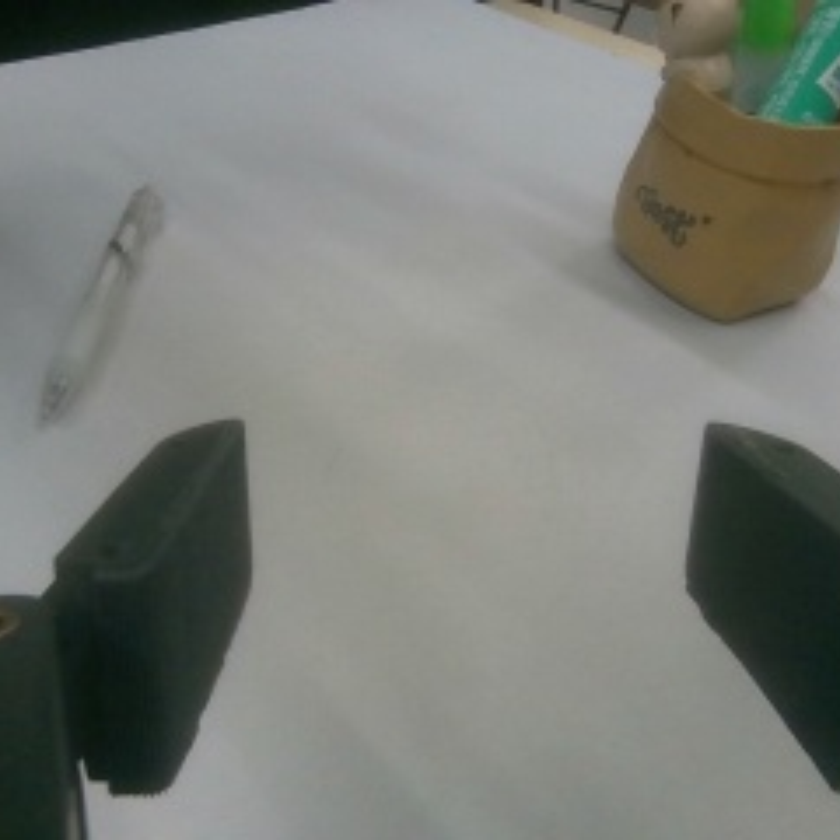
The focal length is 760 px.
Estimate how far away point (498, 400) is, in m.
0.253
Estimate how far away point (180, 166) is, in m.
0.368
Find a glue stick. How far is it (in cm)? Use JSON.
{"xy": [806, 89], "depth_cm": 25.3}
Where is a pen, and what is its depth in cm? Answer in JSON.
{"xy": [78, 351], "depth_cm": 25.4}
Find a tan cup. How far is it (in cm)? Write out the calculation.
Location: (740, 187)
Endpoints: (646, 132), (839, 223)
Span in the image = sqrt((839 - 646)^2 + (223 - 132)^2) = 213 px
True span ≈ 7.5 cm
Distance = focal length * true span / span in the image = 760 * 7.5 / 213 = 26.8 cm
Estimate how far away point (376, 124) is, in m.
0.412
